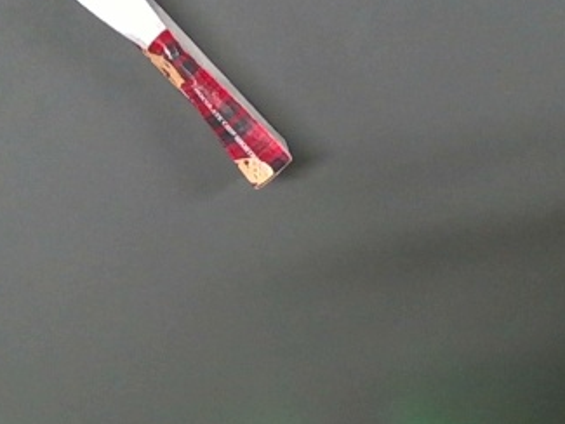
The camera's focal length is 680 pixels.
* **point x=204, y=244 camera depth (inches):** 26.2
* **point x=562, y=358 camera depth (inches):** 28.5
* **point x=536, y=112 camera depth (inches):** 25.0
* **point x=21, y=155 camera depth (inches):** 24.8
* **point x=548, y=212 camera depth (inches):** 26.3
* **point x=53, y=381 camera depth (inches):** 27.9
